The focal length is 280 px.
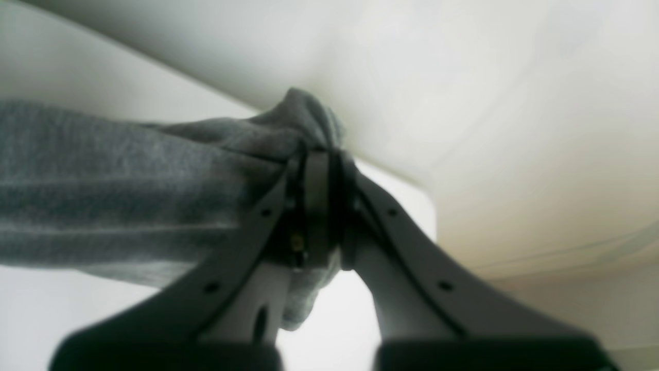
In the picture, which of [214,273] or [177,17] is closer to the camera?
[214,273]

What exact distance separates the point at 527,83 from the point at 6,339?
2.370ft

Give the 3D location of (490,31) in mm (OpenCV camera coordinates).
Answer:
(214, -206, 375)

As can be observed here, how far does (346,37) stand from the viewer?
15.74 inches

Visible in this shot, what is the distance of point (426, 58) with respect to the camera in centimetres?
41.5

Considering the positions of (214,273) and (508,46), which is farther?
(508,46)

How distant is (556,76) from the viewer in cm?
41.8

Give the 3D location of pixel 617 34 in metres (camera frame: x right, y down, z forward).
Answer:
(0.373, -0.197, 0.359)

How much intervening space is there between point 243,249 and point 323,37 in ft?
1.324

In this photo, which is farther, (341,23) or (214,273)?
(341,23)

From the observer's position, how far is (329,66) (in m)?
0.440

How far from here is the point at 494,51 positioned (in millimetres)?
397

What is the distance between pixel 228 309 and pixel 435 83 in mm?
476

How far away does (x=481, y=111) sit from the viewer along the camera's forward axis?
1.594 ft

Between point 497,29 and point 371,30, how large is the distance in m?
0.165

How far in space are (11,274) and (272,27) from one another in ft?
1.381

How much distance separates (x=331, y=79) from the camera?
460 mm

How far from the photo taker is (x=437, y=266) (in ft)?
0.208

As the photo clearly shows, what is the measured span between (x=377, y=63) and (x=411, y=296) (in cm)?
42.7

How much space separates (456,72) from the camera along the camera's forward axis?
430mm

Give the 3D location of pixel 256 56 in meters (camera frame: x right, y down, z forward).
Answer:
(-0.115, -0.202, 0.440)
